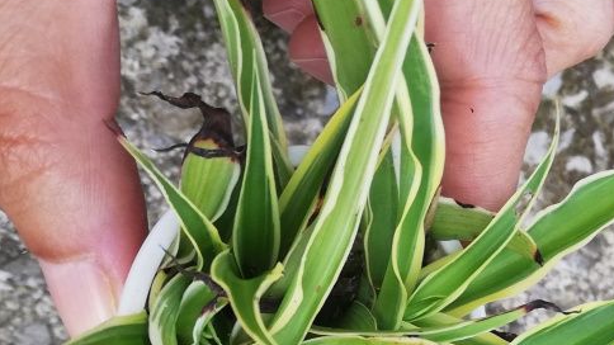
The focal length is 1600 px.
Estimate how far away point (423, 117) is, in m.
0.217
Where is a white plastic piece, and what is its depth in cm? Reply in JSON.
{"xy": [149, 263], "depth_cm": 22.2}
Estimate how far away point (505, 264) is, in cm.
23.6
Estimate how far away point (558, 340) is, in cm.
22.1
